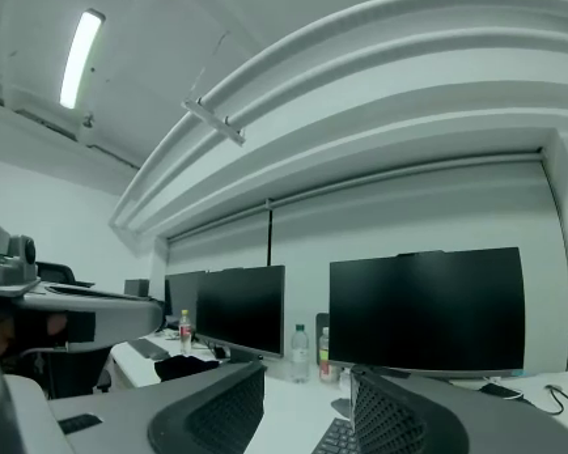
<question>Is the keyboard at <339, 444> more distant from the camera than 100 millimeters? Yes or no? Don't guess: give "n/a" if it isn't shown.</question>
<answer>yes</answer>
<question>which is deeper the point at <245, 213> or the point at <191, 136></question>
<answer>the point at <191, 136></answer>
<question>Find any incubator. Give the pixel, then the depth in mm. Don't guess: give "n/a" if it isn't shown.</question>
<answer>n/a</answer>
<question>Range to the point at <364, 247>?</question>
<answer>975 millimeters</answer>
